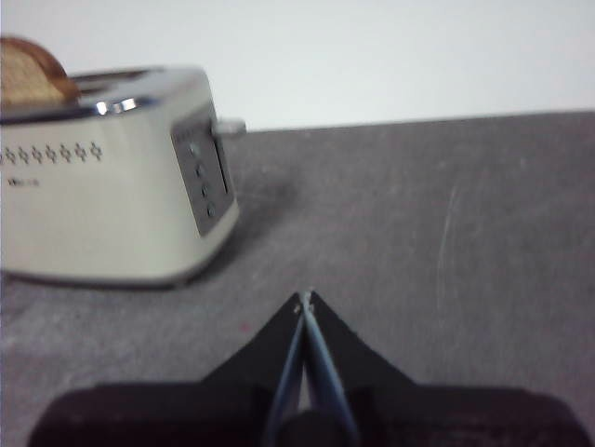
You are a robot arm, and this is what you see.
Q: Is the tool tip closer to the toaster or the bread?
A: the toaster
Q: How far does the arm still need to advance before the fingertips are even with the small knob?
A: 29.1 centimetres
Q: How much should the hand move in the plane at right angles to the fingers to point right at the small knob?
A: 6.8 centimetres to the left, 1.2 centimetres up
